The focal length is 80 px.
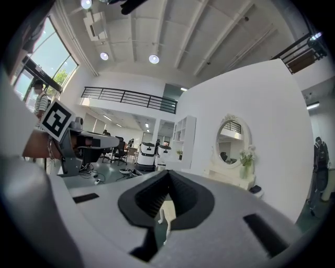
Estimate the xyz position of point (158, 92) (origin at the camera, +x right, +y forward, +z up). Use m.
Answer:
(-0.551, 4.263, 2.294)

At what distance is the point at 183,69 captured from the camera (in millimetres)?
4443

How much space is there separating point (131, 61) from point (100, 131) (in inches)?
219.84

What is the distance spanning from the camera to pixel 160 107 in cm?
402.5

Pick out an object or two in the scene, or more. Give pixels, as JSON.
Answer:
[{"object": "stool", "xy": [166, 213]}]

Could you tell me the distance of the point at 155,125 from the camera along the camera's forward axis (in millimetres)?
3829

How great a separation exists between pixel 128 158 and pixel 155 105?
10.248 ft

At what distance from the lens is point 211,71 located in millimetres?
3921

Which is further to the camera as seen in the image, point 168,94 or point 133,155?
point 168,94

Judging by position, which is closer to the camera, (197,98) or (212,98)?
(212,98)

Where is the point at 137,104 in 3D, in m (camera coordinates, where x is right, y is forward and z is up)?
(-1.584, 3.831, 1.407)

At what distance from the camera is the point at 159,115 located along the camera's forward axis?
3.927 m

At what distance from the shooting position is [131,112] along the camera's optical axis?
3652 mm

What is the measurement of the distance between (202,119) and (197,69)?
468.6cm

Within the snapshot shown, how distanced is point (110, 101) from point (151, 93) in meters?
2.313

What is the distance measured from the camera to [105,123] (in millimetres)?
5210

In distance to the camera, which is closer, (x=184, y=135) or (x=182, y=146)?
(x=184, y=135)

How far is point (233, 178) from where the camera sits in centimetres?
63.9
